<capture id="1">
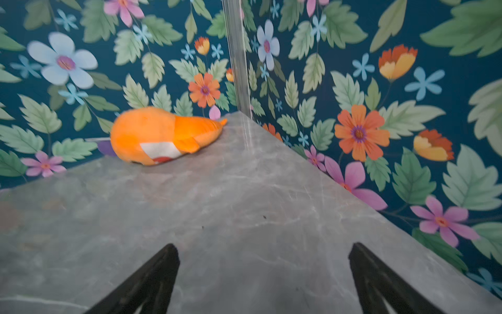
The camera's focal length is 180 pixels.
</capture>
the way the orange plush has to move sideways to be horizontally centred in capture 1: right.
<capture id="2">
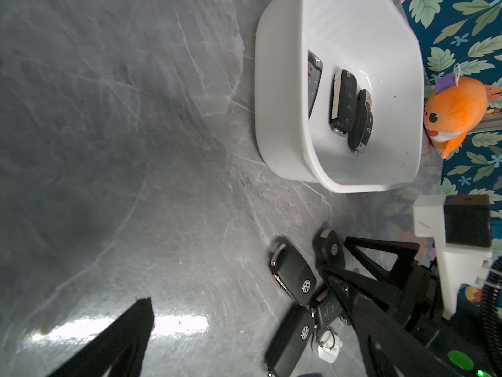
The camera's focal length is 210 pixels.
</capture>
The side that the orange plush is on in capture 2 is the right.
